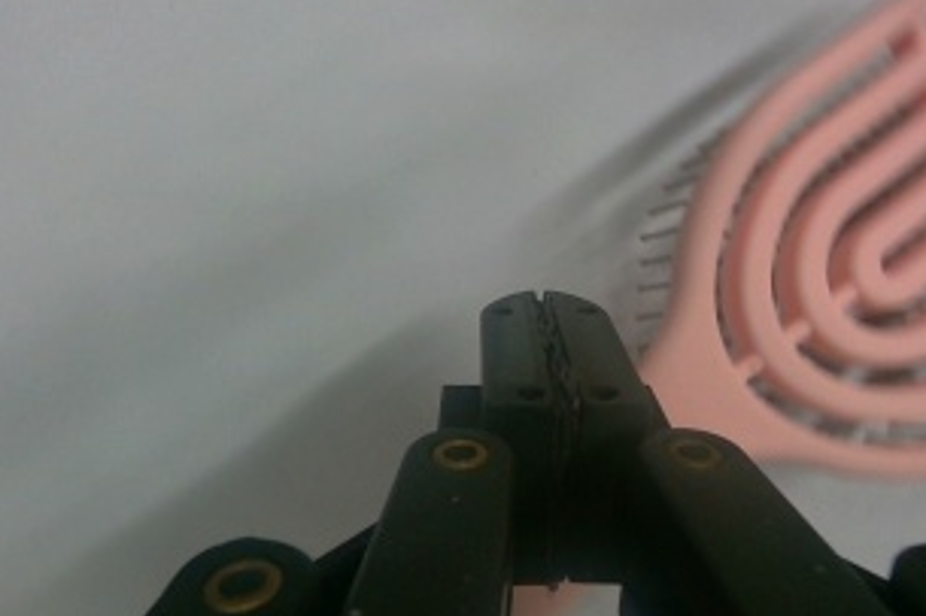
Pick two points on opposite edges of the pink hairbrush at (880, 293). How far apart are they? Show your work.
Physical size ≈ 8.6 cm
Endpoints: (880, 7), (880, 471)
Size in the image = 471 - 7 = 464 px
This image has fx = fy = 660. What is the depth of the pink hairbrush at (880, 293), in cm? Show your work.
Distance = focal length · physical size / size in the image = 660 · 8.6 / 464 = 12.2 cm
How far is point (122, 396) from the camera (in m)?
0.12
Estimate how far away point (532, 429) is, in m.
0.08
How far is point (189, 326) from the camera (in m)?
0.13
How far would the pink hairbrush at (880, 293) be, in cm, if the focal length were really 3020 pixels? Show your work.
Distance = focal length · physical size / size in the image = 3020 · 8.6 / 464 = 56.0 cm
